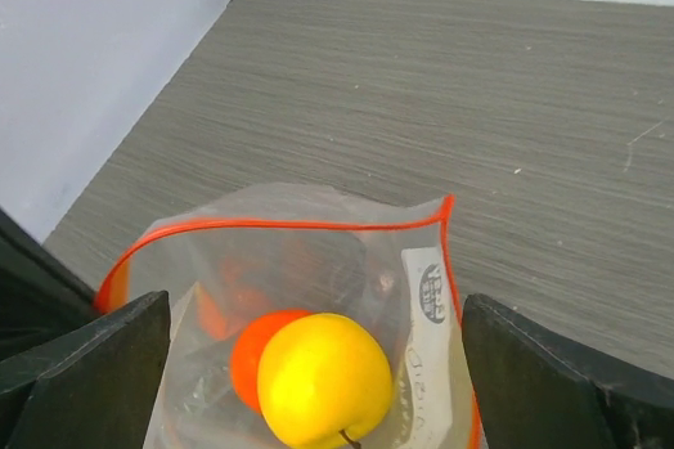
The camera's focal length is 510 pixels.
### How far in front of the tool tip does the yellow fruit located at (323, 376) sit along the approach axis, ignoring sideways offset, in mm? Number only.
43

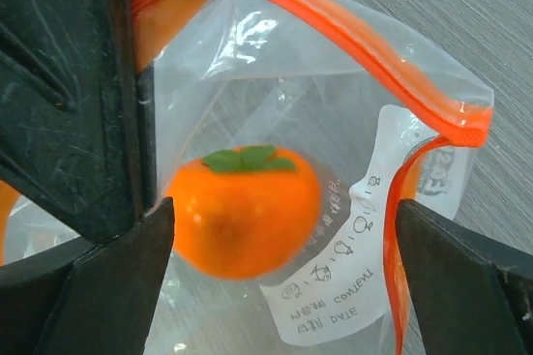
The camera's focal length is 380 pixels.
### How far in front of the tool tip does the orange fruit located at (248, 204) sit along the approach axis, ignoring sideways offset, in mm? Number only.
13

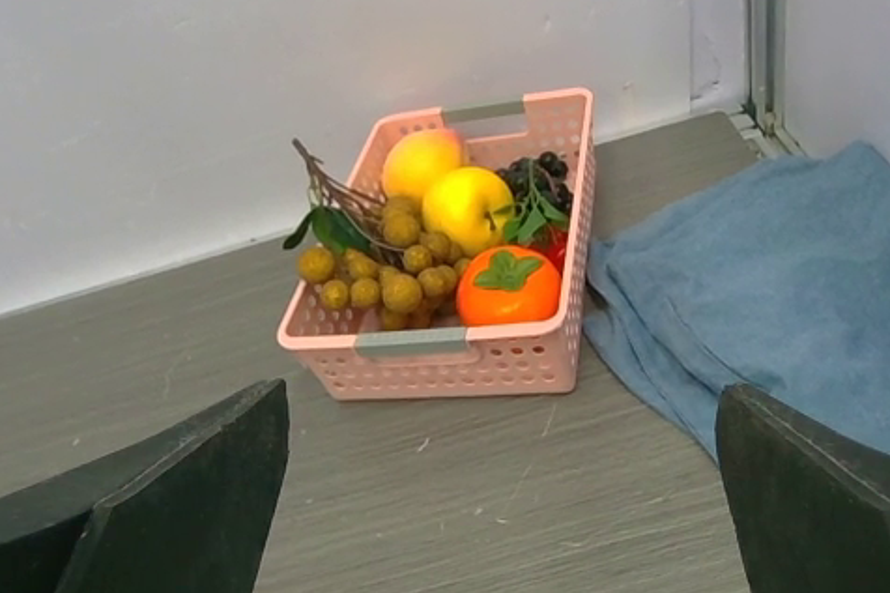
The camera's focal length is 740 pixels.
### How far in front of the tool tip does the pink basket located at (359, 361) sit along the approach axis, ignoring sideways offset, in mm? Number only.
222

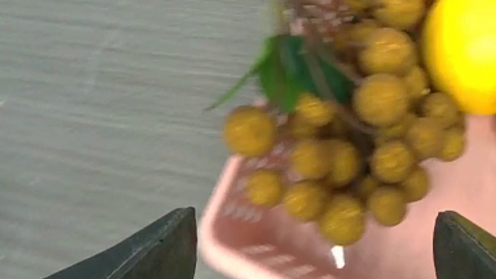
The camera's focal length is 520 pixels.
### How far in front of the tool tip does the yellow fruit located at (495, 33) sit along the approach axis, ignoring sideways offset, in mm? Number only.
147

